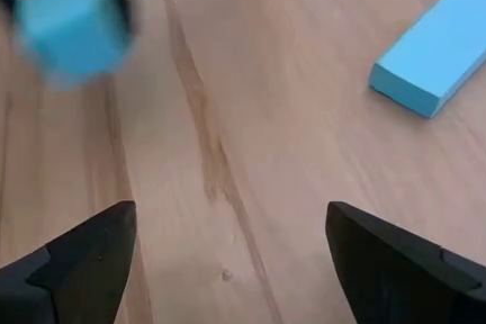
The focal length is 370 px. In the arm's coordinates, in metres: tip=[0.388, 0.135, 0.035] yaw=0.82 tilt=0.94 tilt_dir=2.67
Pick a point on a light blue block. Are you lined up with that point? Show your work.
Light blue block: pixel (456, 36)
Spot straight below the gripper: (260, 248)
Gap right in the image ≈ 0.089 m
Gap up in the image ≈ 0.075 m
Image right, in the arm's axes = (cos(yaw), sin(yaw)) = (cos(0.82), sin(0.82)) = (0.682, 0.731)
Image up, in the arm's axes = (-sin(yaw), cos(yaw)) = (-0.731, 0.682)
Move = gap right * image right + gap up * image up = 0.089 * (0.682, 0.731) + 0.075 * (-0.731, 0.682) = (0.006, 0.116) m
Target = tip + move = (0.388, 0.135) + (0.006, 0.116) = (0.394, 0.251) m
Distance to move = sqrt(0.006^2 + 0.116^2) = 0.116 m
Lined up (within 0.02 m)? 0.116 >= 0.02, so no
